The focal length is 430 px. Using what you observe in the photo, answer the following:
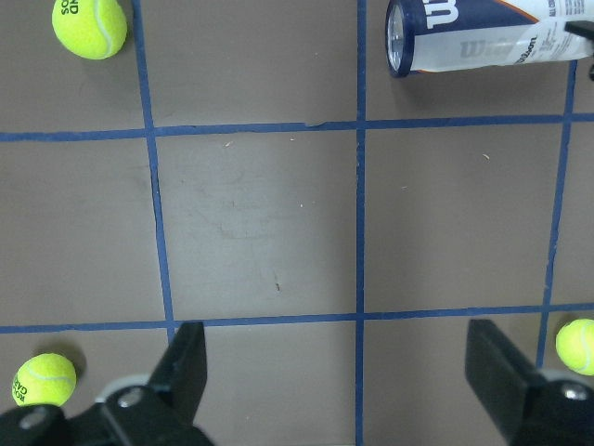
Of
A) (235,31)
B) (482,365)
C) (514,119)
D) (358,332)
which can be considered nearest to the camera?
(482,365)

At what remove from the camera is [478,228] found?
1.718 ft

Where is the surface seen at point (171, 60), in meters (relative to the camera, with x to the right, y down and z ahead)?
(-0.144, -0.173, 0.468)

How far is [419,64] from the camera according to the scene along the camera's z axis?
419mm

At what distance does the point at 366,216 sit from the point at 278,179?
0.368 ft

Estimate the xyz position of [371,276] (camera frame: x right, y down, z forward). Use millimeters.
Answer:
(82, 68, 534)

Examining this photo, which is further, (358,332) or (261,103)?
(358,332)

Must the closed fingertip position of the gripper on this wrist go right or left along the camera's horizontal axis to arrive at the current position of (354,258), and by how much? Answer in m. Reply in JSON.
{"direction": "right", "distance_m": 0.049}

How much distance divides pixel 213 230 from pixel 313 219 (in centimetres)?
11.9

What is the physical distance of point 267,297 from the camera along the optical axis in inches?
21.13

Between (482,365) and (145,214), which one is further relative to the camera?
(145,214)

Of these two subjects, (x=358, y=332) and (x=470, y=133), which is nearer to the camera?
(x=470, y=133)

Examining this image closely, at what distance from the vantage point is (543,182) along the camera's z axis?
1.682 feet

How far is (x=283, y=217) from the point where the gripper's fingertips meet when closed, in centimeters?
35.8

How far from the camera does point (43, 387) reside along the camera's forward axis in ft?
1.60

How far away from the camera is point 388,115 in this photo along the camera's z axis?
19.26 inches

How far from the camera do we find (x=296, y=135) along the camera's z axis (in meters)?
0.49

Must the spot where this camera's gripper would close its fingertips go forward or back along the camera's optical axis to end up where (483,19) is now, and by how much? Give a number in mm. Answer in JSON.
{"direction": "forward", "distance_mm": 240}

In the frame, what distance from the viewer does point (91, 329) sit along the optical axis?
54.0 centimetres

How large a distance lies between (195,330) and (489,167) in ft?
1.50

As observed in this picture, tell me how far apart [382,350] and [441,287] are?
111mm

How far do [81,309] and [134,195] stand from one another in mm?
162

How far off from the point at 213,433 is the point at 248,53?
48.3 cm

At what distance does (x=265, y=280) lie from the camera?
53.1cm

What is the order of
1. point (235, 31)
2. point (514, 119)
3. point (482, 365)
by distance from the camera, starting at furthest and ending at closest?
point (514, 119), point (235, 31), point (482, 365)

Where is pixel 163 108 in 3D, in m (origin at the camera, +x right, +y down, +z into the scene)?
(-0.155, -0.125, 0.479)

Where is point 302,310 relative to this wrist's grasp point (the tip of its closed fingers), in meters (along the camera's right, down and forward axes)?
(-0.015, 0.073, 0.383)
